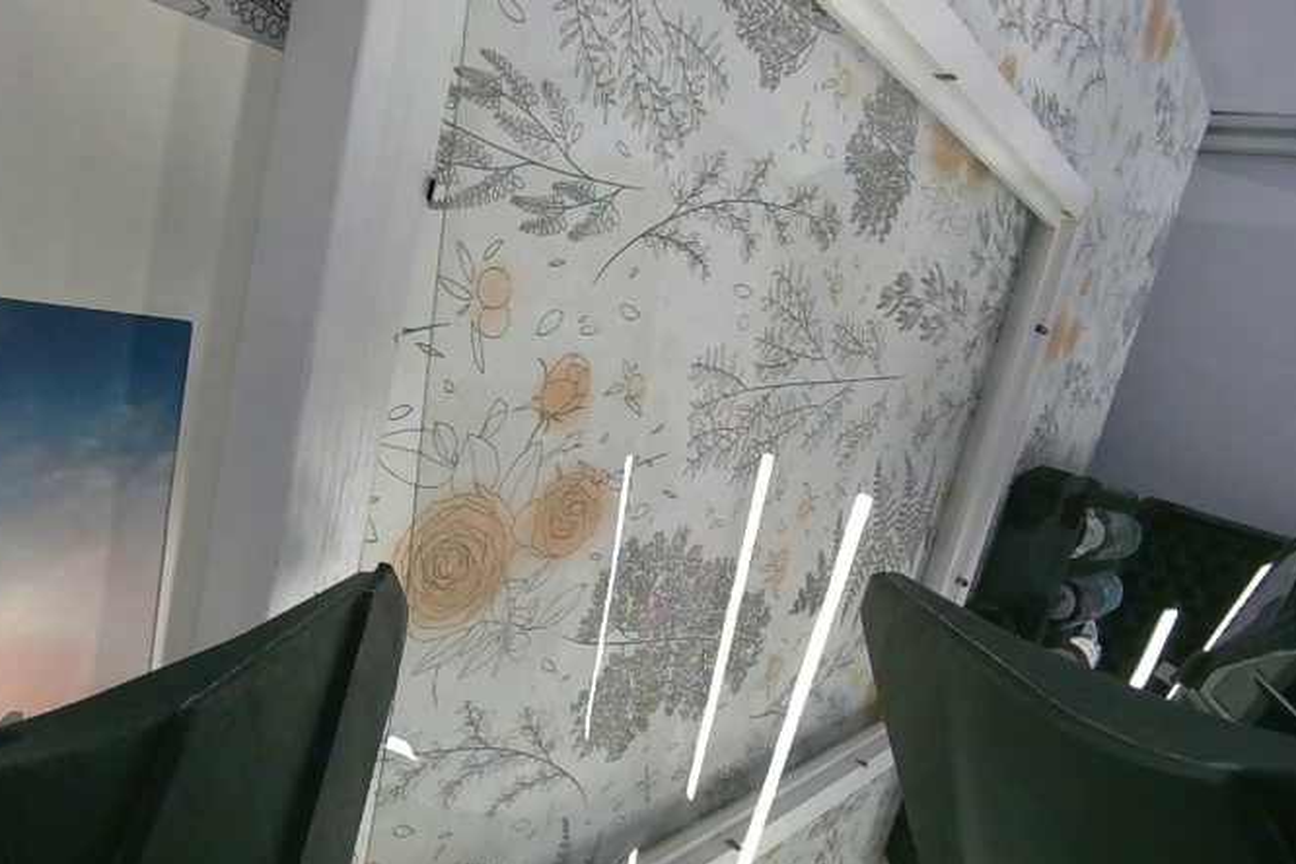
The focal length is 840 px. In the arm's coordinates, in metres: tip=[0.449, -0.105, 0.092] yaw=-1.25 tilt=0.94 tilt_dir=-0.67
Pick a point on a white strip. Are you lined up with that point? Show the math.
White strip: at (861, 504)
Where the gripper would land, going straight down: (385, 468)
Offset right in the picture ≈ 0.250 m
Offset up in the picture ≈ -0.100 m
Picture right, in the arm's axes = (cos(yaw), sin(yaw)) = (cos(-1.25), sin(-1.25)) = (0.315, -0.949)
Picture up, in the arm's axes = (-sin(yaw), cos(yaw)) = (0.949, 0.315)
Move = offset right · picture right + offset up · picture up = 0.250 · (0.315, -0.949) + (-0.100) · (0.949, 0.315) = (-0.016, -0.269) m
Goal = tip + move = (0.449, -0.105) + (-0.016, -0.269) = (0.433, -0.374) m
Length of the move = √((-0.016)² + (-0.269)²) = 0.269 m
Lined up (within 0.02 m)? 0.269 ≥ 0.02, so no
